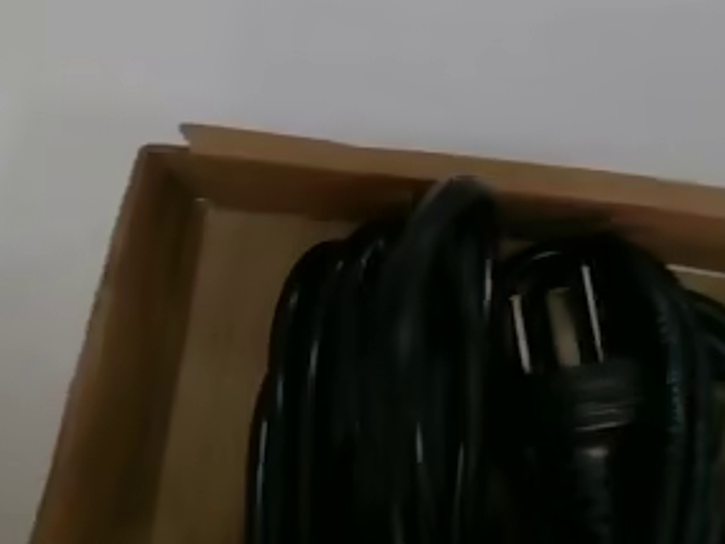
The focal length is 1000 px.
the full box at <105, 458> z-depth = 0.221 metres.
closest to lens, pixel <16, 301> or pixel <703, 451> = Pixel <703, 451>.
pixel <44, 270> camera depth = 0.252 metres.
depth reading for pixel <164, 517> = 0.249 metres.
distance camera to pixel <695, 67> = 0.266 metres.
